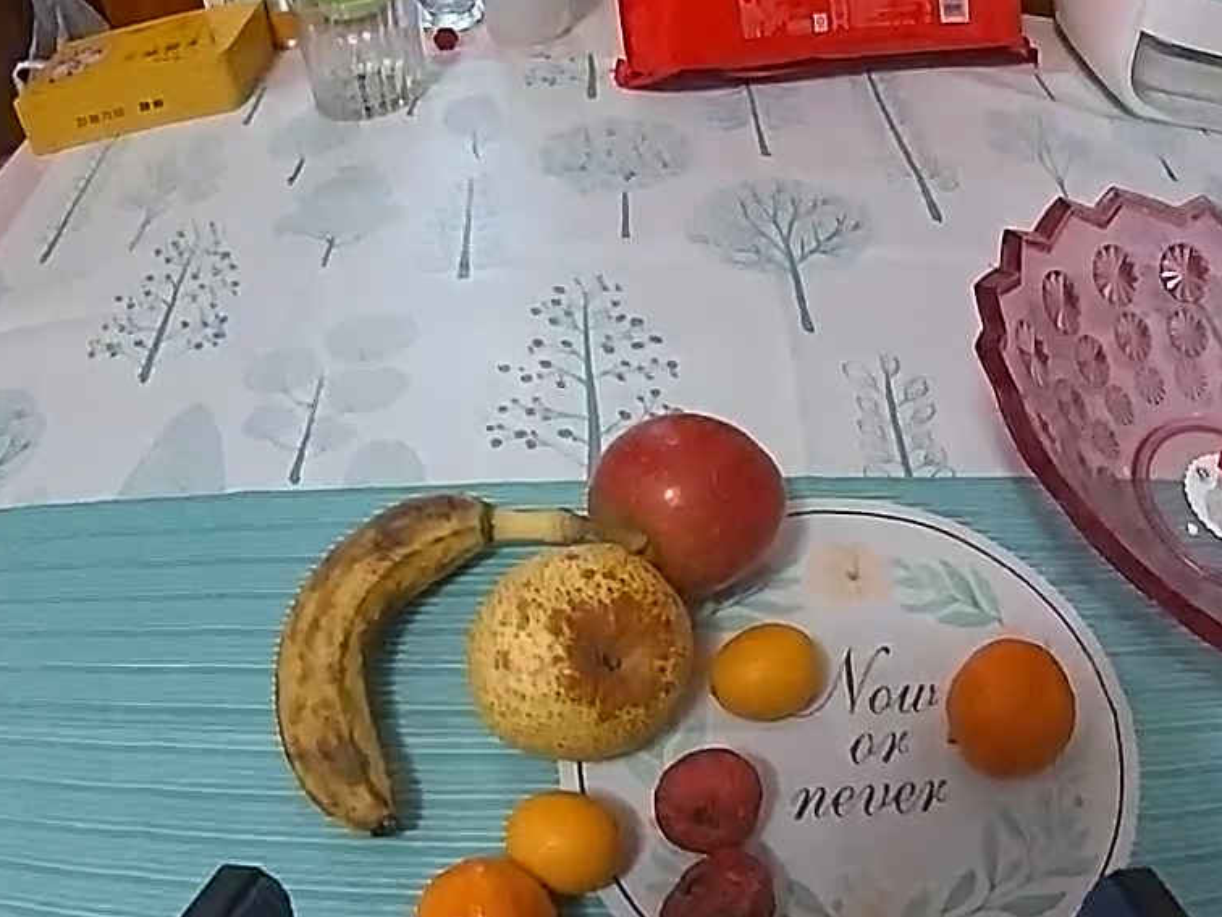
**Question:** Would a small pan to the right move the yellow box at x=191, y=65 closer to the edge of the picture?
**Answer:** yes

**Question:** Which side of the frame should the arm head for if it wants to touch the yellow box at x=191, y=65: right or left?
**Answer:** left

